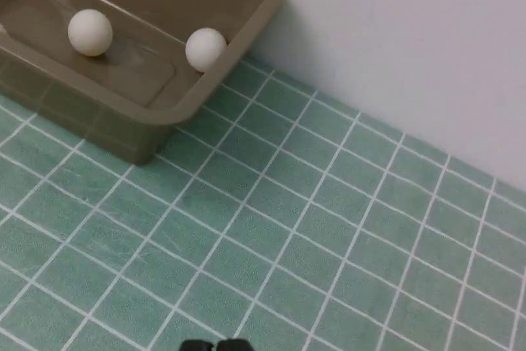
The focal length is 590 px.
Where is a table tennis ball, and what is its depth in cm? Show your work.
Pixel: (90, 28)
Opposite edges: (68, 33), (112, 33)
Span in the image = 112 - 68 = 44 px
True span ≈ 4.0 cm
Depth = focal length * true span / span in the image = 590 * 4.0 / 44 = 53.6 cm
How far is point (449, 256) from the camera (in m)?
0.52
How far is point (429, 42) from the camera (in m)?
0.52
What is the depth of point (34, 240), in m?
0.45
